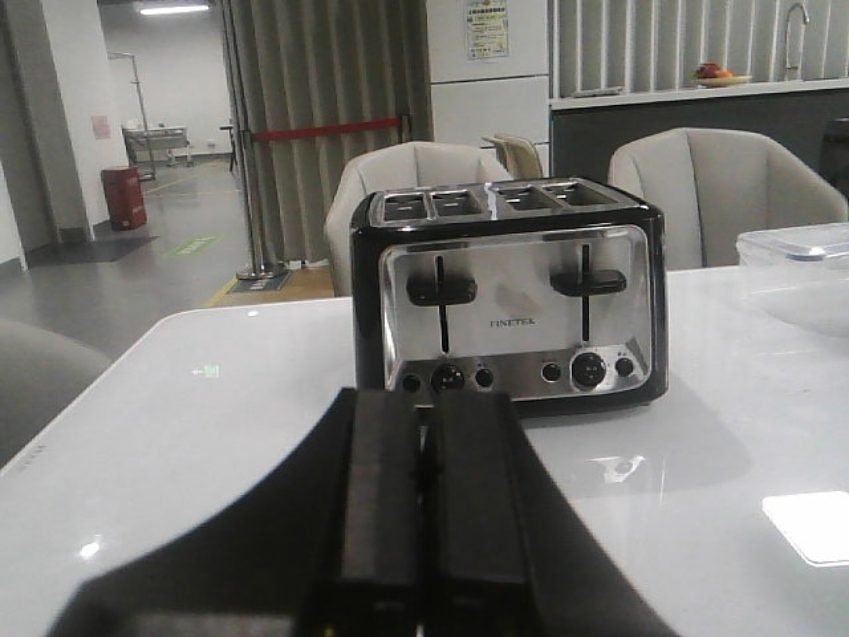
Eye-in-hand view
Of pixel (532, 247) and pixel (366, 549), pixel (366, 549) is higher.
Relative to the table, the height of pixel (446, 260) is 15 centimeters.
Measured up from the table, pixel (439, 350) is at 7 centimeters.
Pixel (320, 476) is 22 centimeters above the table.
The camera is 27 centimeters above the table.
